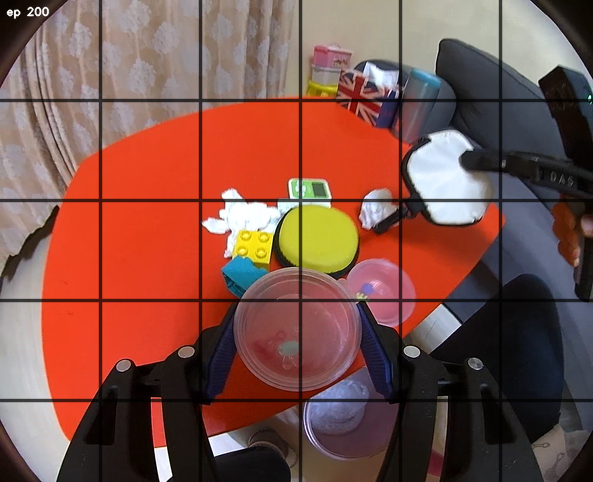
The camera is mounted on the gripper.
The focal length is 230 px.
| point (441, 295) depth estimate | 7.9 inches |
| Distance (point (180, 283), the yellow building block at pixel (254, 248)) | 2.9 inches |
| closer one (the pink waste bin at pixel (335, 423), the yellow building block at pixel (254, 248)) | the yellow building block |
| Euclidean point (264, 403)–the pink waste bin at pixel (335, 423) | 18.2 inches |
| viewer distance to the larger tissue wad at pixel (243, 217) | 8.3 inches |
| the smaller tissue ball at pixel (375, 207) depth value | 9.1 inches |
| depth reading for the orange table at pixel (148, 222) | 8.5 inches |
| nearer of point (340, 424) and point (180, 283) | point (180, 283) |
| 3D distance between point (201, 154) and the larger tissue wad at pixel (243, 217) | 6.7 inches |
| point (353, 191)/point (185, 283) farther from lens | point (353, 191) |
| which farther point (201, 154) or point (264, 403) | point (201, 154) |
